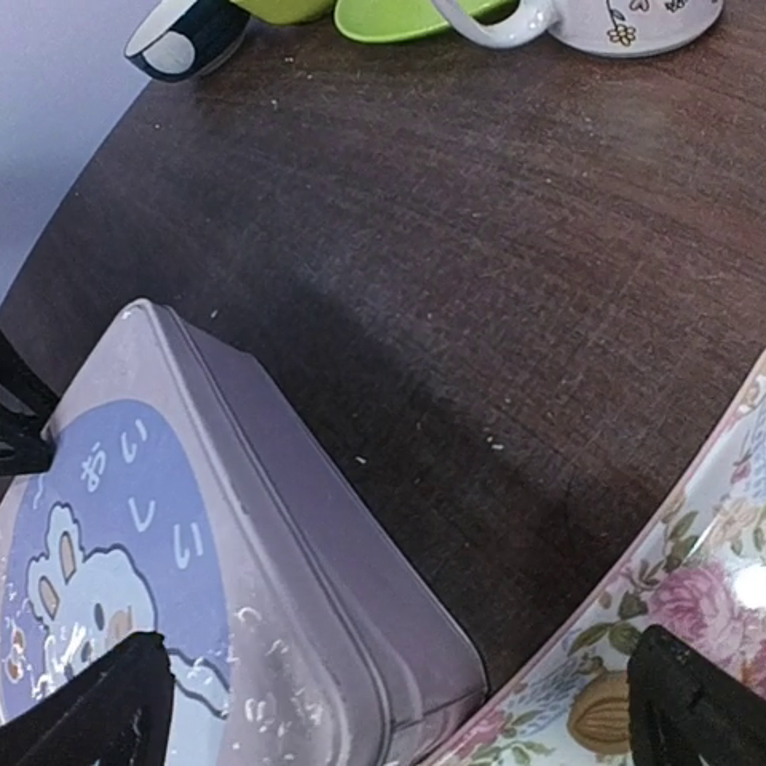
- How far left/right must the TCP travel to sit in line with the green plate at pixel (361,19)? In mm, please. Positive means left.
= 19
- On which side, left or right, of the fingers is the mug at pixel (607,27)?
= right
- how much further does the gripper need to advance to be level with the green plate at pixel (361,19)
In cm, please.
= 27.6
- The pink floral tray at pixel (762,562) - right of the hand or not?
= yes
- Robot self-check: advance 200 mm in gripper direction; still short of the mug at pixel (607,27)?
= no
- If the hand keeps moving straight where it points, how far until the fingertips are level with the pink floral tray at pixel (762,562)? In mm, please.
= 18
